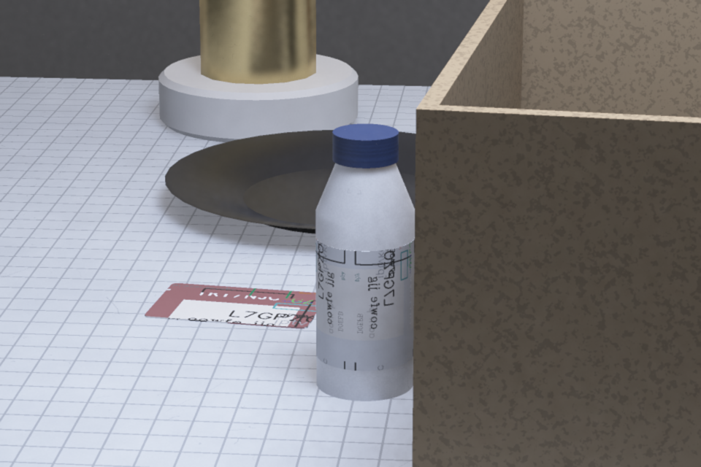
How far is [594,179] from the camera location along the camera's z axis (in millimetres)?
775

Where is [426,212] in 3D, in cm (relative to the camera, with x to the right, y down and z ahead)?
(2.9, -0.8, 79.2)

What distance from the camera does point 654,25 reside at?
1048mm

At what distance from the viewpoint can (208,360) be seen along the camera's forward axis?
3.280ft

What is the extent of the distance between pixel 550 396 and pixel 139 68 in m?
3.751

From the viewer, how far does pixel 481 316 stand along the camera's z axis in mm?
800

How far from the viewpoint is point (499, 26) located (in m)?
0.959

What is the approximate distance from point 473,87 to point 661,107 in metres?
0.207

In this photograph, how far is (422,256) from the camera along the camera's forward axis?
2.616 ft

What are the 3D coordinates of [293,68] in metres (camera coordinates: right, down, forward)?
(-0.039, -0.113, 1.406)

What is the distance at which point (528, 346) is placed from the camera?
80.0cm

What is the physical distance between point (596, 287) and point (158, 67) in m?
3.774

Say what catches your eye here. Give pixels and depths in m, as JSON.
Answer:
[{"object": "bottle", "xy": [365, 269], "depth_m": 0.931}]

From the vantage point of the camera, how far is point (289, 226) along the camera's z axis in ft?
3.774

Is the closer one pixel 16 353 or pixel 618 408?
pixel 618 408

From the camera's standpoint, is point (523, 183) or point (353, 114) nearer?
point (523, 183)

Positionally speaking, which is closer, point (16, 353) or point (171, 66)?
point (16, 353)

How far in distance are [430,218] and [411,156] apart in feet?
1.727
